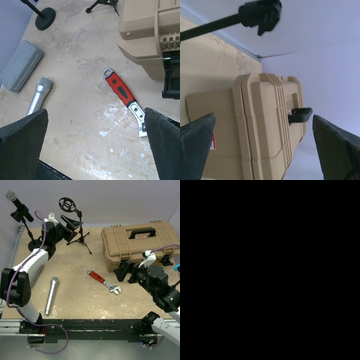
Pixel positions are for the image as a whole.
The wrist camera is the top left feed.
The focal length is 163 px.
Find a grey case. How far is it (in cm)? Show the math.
Location: (21, 65)
Edge pixels: (6, 87), (34, 45)
Size in the image = sqrt((34 - 6)^2 + (87 - 45)^2) = 50 px
Real size ≈ 19.6 cm
Depth = focal length * real size / size in the image = 163 * 19.6 / 50 = 63.9 cm
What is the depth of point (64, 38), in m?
0.615
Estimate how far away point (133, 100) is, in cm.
40.2
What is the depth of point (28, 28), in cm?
76.6
